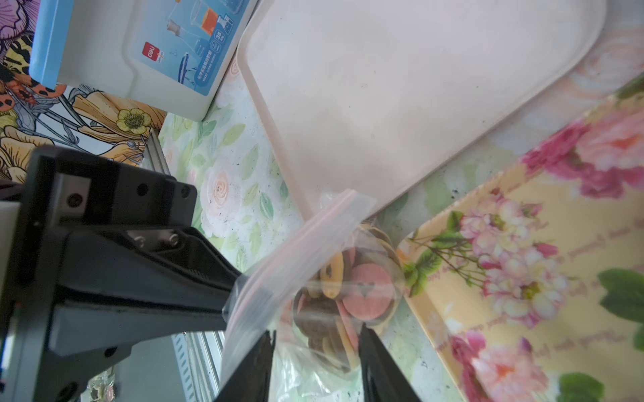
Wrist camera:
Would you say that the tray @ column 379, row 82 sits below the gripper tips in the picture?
No
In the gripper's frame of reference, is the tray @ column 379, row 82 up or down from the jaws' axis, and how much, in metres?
0.093 m up
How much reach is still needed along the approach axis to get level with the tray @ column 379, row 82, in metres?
~0.162 m
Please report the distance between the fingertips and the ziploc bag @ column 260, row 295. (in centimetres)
~3.0 cm
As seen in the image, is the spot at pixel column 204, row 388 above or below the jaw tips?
Below
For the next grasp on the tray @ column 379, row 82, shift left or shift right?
Right
